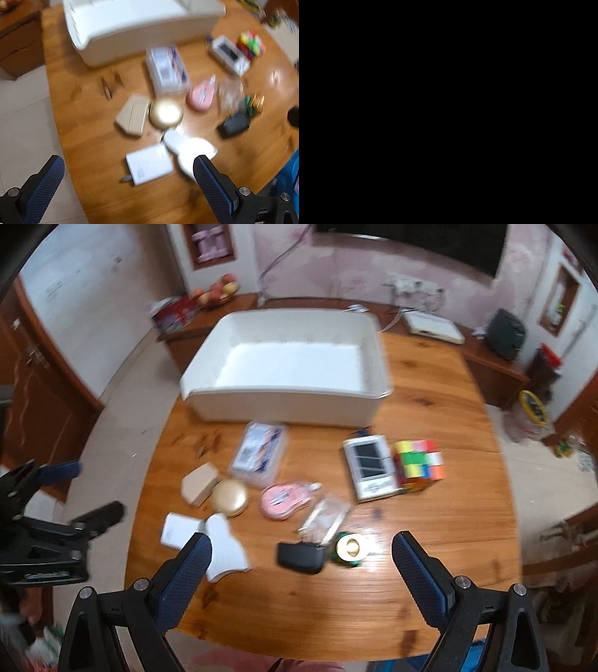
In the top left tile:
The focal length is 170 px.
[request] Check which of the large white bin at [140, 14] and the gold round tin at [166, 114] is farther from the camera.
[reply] the large white bin
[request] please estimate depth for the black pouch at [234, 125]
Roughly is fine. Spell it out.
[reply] two hundred forty-seven millimetres
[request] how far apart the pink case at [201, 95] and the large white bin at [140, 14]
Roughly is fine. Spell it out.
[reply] two hundred sixty millimetres
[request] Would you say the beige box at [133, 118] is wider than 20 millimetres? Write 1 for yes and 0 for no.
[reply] 1
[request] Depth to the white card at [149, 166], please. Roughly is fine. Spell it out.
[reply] two hundred thirty-seven millimetres
